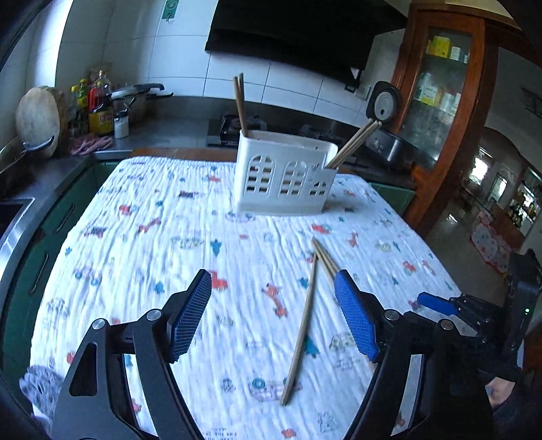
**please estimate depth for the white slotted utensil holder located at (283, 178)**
roughly 36.1 centimetres

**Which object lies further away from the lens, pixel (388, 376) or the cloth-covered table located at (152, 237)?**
the cloth-covered table located at (152, 237)

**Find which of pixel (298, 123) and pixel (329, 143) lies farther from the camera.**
pixel (298, 123)

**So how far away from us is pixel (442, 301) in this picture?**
roughly 17.9 centimetres

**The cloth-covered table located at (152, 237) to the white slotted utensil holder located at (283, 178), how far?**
roughly 24.0 centimetres

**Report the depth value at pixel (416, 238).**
roughly 45.7 centimetres

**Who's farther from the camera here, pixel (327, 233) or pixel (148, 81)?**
pixel (148, 81)

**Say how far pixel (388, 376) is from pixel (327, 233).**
roughly 36.0 centimetres

